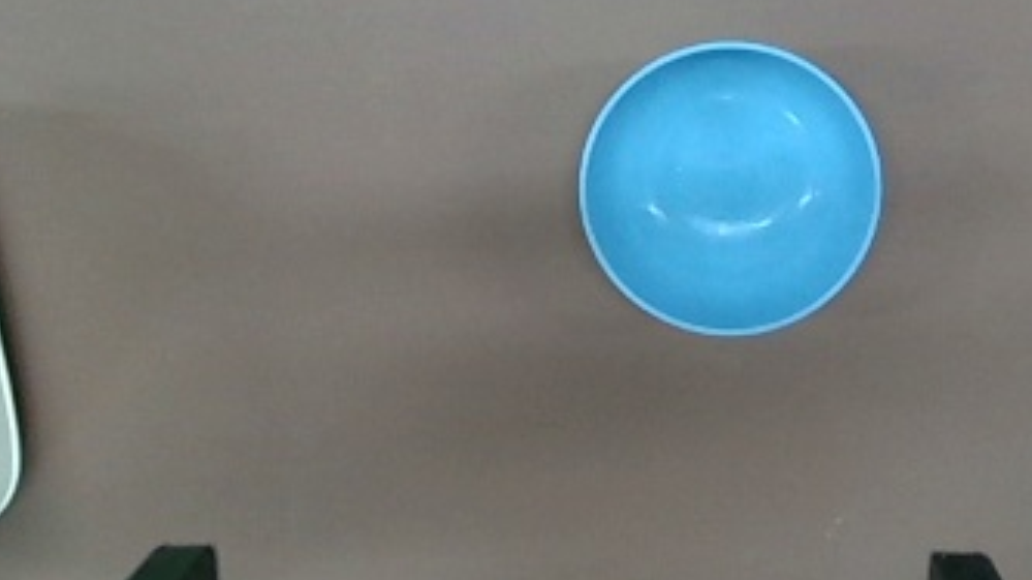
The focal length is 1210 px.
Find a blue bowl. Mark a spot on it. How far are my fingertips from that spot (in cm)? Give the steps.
Where the fingertips would meet: at (578, 579), depth: about 16.4 cm
Blue bowl: at (729, 159), depth: about 57.0 cm
Forward = object depth - fingertip depth = 57.0 - 16.4 = 40.6 cm
Right of the fingertips: about 4.6 cm
Down from the fingertips: about -4.6 cm
Total distance = sqrt(forward^2 + right^2 + down^2) = sqrt(40.6^2 + 4.6^2 + (-4.6)^2) = 41.1 cm
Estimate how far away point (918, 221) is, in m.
0.588
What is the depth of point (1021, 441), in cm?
60.7
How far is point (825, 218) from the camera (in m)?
0.561
